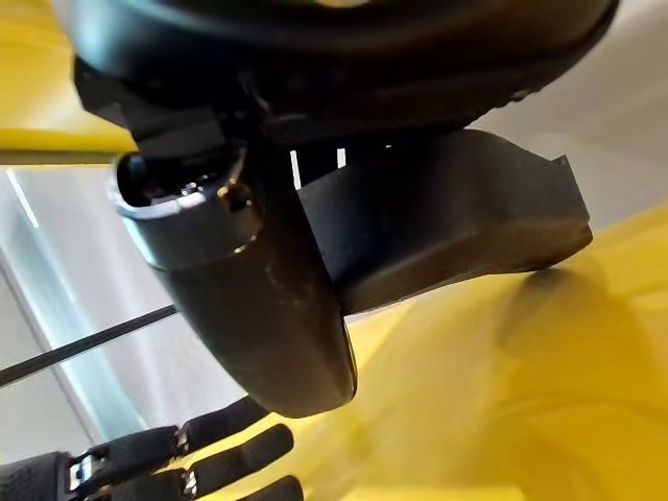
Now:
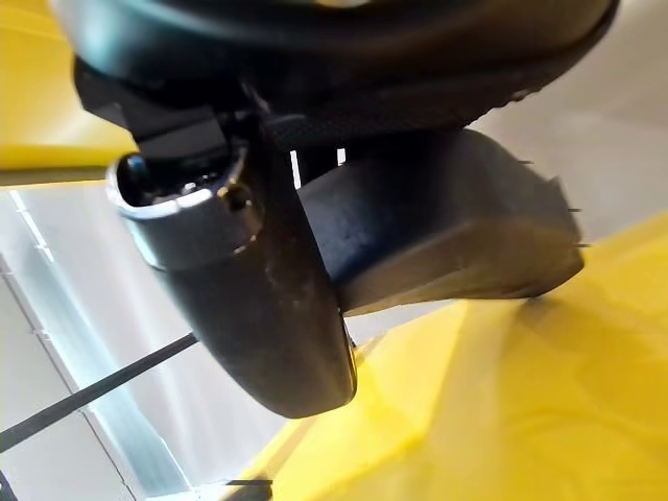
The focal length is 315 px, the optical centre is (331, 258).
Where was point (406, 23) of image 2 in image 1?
on the gripper
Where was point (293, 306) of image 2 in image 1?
on the gripper
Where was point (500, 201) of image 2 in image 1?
on the gripper
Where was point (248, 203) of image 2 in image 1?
on the gripper
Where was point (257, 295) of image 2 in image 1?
on the gripper
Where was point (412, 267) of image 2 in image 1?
moved
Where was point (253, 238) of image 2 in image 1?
on the gripper
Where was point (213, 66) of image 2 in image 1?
on the gripper
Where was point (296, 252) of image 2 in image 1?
on the gripper
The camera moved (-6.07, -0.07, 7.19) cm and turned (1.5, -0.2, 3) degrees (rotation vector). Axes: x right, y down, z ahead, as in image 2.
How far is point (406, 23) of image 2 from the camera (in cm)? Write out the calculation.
In image 1: it moves with the camera, so can't triangulate
Depth by eye ~ 4.7 cm
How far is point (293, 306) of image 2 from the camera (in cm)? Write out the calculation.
In image 1: it moves with the camera, so can't triangulate
Depth by eye ~ 6.8 cm
